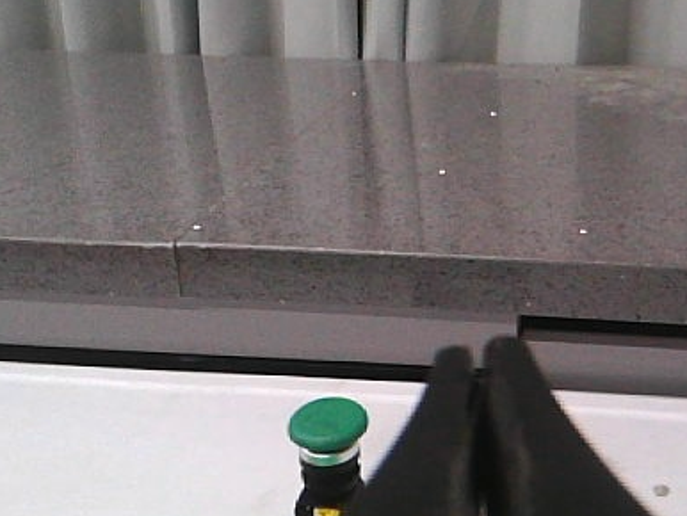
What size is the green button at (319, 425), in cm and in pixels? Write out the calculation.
Actual span ≈ 3.7 cm
Endpoints: (289, 425), (367, 425)
Apparent span = 367 − 289 = 78 px
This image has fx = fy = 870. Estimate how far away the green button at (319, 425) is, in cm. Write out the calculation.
Depth = focal length × actual span ÷ apparent span = 870 × 3.7 ÷ 78 = 41.3 cm
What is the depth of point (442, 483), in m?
0.08
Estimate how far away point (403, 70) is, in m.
1.03
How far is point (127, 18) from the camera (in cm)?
110.1
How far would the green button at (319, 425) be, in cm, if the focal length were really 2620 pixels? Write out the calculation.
Depth = focal length × actual span ÷ apparent span = 2620 × 3.7 ÷ 78 = 124.3 cm
